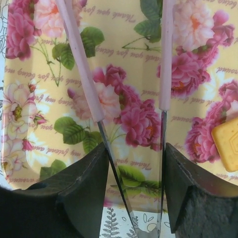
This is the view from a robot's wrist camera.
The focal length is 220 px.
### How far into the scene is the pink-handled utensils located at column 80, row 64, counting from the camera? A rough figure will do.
147 millimeters

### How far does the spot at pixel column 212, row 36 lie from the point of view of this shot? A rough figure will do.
139 millimeters

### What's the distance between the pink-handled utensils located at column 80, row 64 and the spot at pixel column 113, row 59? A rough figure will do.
23 millimeters

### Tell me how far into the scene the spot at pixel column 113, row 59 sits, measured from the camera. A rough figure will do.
147 millimeters

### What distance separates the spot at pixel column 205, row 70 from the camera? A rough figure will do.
142 millimeters

